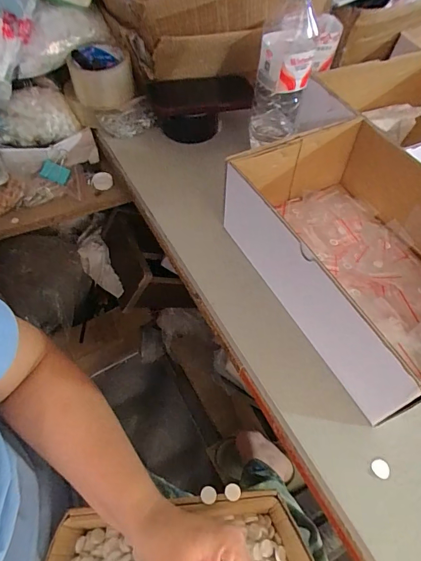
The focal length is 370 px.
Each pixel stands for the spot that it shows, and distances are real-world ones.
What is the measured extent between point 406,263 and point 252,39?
1.385 feet

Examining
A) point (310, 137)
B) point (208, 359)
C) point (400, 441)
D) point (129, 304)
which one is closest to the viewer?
point (400, 441)

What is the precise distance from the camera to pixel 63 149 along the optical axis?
597 millimetres

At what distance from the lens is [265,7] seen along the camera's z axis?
0.565m

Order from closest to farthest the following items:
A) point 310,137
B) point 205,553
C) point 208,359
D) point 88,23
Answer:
point 205,553 < point 310,137 < point 88,23 < point 208,359

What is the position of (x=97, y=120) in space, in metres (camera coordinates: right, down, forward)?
(-0.179, -0.253, 0.590)

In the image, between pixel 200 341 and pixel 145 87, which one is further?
pixel 200 341

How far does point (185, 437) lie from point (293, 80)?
3.069 ft

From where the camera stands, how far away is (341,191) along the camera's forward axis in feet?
1.675

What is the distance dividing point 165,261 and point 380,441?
62.3cm

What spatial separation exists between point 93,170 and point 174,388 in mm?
680

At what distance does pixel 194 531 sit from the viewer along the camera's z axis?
0.941ft

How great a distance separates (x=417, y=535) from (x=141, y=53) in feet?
2.102

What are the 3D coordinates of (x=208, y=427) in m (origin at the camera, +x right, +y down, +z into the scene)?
(-0.006, 0.412, 1.047)

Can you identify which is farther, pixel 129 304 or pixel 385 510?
pixel 129 304

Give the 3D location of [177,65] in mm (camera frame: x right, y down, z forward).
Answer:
(-50, -332, 577)

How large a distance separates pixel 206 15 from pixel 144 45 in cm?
9.9

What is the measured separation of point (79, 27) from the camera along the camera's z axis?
55.1 cm

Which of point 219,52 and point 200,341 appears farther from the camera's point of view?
point 200,341

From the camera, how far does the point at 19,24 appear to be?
512 mm

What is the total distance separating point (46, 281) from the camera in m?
0.871

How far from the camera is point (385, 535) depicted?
295 millimetres

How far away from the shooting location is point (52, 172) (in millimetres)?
596
